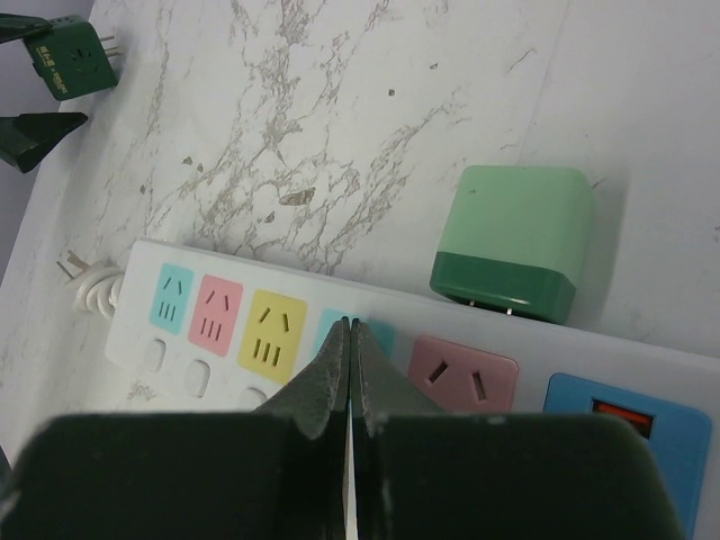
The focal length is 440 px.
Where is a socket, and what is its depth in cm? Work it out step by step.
Position in the image: (464, 378)
Endpoints: (410, 365), (514, 394)
Size in the image = sqrt((514 - 410)^2 + (394 - 365)^2) = 108 px
Real size ≈ 3.3 cm
Depth = focal length * real size / size in the image = 440 * 3.3 / 108 = 13.4 cm
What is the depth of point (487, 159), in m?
0.17
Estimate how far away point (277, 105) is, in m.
0.26
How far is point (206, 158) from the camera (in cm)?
29.9
